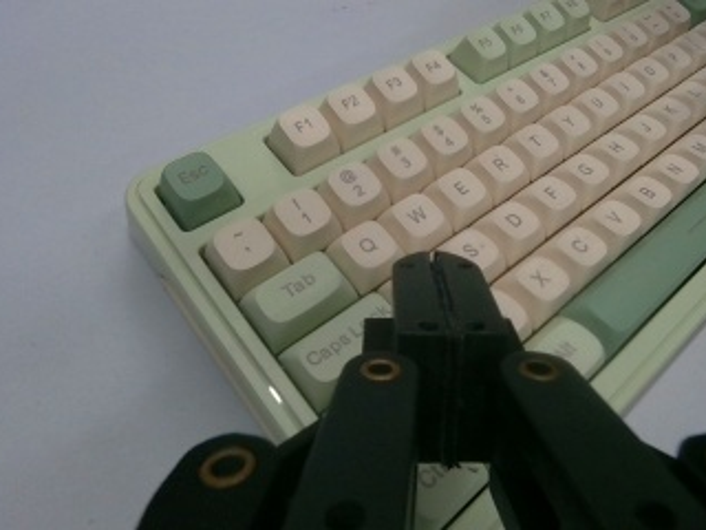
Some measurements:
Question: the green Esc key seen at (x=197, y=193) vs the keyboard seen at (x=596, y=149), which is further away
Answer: The keyboard is further.

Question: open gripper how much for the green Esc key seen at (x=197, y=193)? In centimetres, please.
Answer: I'd say 2 cm.

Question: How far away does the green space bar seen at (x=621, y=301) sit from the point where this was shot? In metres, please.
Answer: 0.14 m or so.

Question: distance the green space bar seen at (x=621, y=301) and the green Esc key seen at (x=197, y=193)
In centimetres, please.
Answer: ~12 cm

